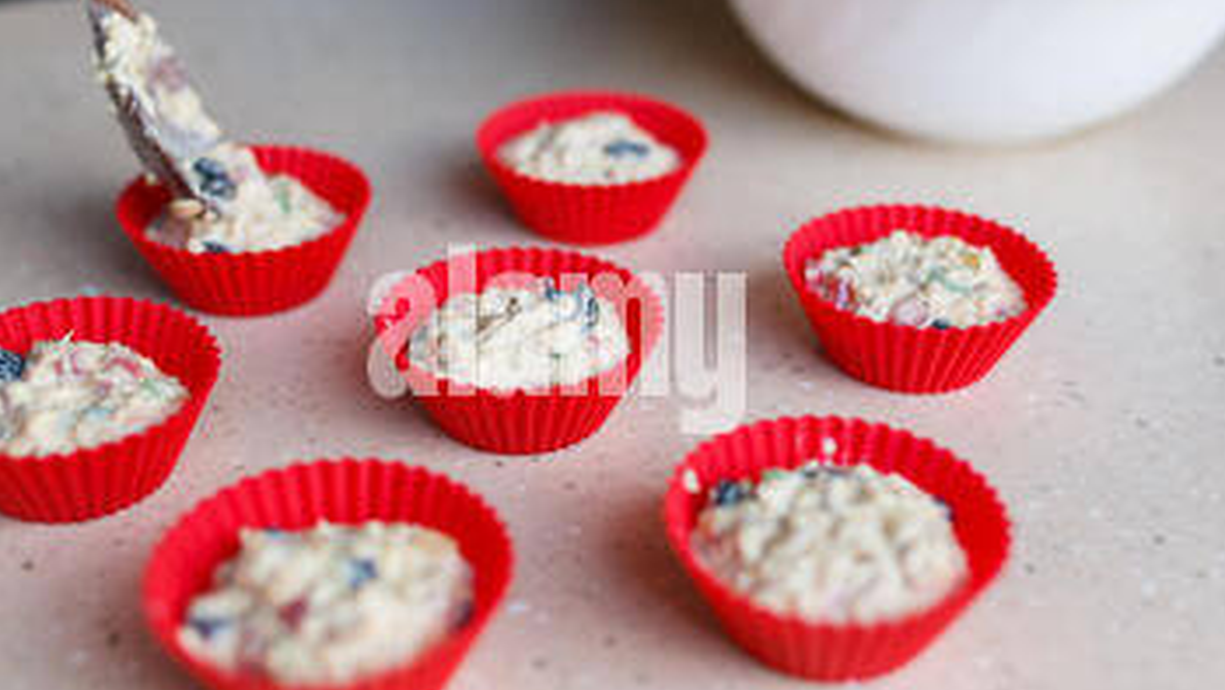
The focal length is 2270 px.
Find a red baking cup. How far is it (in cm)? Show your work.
Pixel: (302, 513)
Endpoints: (148, 618), (512, 555)
Size in pixels = sqrt((512 - 148)^2 + (618 - 555)^2) = 369 px
Actual size ≈ 7.2 cm
Depth = focal length * actual size / size in pixels = 2270 * 7.2 / 369 = 44.3 cm
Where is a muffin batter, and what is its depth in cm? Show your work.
Pixel: (330, 600)
Endpoints: (180, 628), (470, 579)
Size in pixels = sqrt((470 - 180)^2 + (628 - 579)^2) = 294 px
Actual size ≈ 5.5 cm
Depth = focal length * actual size / size in pixels = 2270 * 5.5 / 294 = 42.5 cm
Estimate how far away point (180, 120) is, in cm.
54.6
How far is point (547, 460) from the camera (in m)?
0.492
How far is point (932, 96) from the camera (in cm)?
57.5
